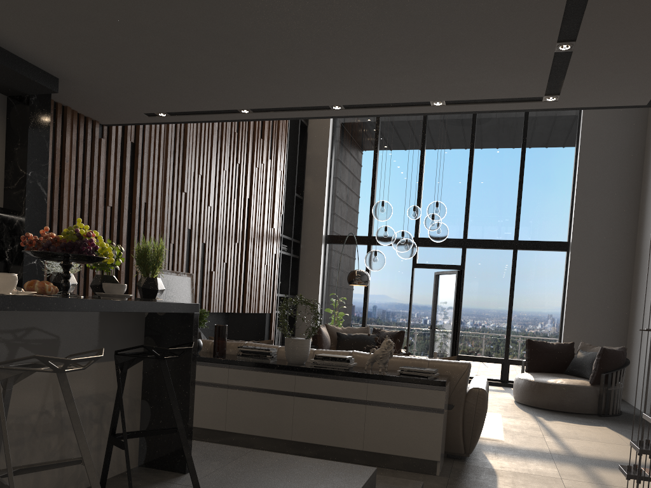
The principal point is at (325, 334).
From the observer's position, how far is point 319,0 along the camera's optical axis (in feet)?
8.77

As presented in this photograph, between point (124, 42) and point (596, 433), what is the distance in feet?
18.7

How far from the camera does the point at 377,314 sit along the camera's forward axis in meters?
10.4

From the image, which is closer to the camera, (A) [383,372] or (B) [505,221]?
(A) [383,372]

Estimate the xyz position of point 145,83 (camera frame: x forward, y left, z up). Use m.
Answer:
(3.88, 1.25, 1.75)

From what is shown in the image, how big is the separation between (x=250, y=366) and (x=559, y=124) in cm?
772

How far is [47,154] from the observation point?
4162mm

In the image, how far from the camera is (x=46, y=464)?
2032 mm

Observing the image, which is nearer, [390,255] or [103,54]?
[103,54]

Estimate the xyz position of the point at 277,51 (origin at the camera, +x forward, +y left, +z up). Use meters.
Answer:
(3.24, 0.28, 1.65)

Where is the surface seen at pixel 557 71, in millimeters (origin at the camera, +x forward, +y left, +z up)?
(3284, -1371, 1553)

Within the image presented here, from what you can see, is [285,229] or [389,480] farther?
[285,229]

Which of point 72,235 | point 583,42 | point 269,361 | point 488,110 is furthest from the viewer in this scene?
point 269,361

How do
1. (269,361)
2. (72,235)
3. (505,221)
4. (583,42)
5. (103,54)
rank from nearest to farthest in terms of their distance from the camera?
(72,235) → (583,42) → (103,54) → (269,361) → (505,221)

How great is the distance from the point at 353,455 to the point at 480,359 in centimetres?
609

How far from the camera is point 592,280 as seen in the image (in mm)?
9071

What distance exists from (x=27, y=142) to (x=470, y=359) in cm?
775

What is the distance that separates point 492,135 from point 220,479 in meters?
8.72

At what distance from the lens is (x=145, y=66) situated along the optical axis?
3.58 meters

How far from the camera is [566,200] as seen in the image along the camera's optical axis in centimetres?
940

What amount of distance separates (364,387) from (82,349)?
2.17m

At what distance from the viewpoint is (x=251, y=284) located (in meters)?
8.14

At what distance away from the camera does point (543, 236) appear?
9.52 metres
